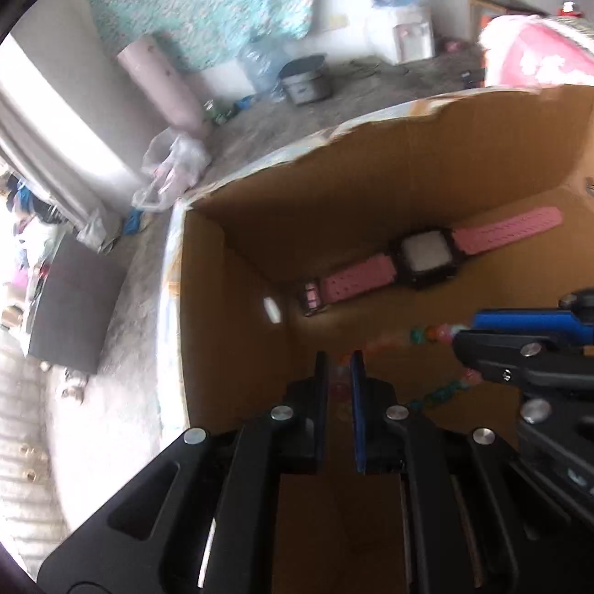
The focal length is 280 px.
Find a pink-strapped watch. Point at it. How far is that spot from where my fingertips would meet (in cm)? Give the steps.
Where the fingertips would meet: at (337, 368), depth ≈ 13.1 cm
Pink-strapped watch: at (419, 261), depth ≈ 20.5 cm
Ahead = object depth - fingertip depth = 20.5 - 13.1 = 7.4 cm
Right of the fingertips ≈ 6.2 cm
Down from the fingertips ≈ -6.1 cm
Straight-line distance = sqrt(ahead^2 + right^2 + down^2) = sqrt(7.4^2 + 6.2^2 + (-6.1)^2) = 11.4 cm
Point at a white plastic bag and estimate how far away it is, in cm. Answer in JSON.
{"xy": [176, 159], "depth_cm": 108.9}
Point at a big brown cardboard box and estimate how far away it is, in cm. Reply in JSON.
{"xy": [473, 159], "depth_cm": 16.9}
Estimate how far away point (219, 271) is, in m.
0.16
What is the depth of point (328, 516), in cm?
14.9
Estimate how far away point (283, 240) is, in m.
0.19
